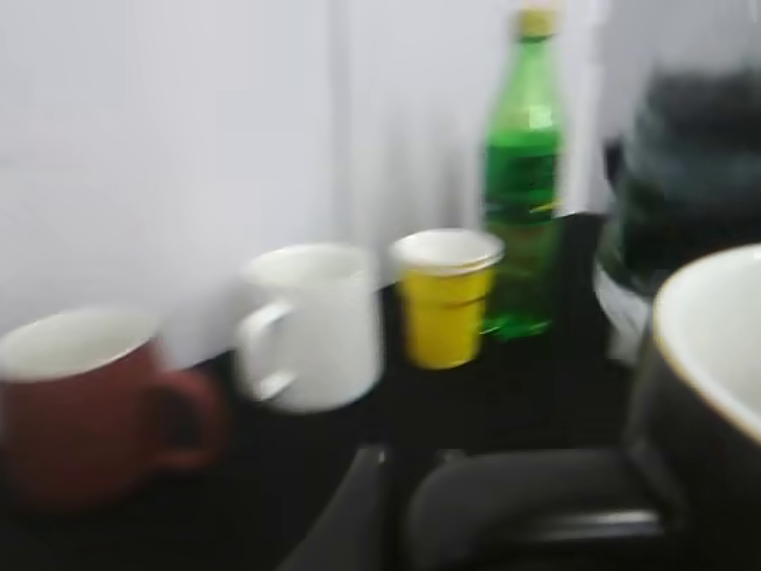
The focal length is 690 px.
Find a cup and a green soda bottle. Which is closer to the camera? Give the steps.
Cup: pixel (84, 393), depth ≈ 38.3 cm
Green soda bottle: pixel (524, 143), depth ≈ 53.0 cm
Comparison: 38.3 < 53.0
Closer to the camera: cup
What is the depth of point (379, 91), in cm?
68.0
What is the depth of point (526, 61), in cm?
52.6
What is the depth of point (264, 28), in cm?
54.9
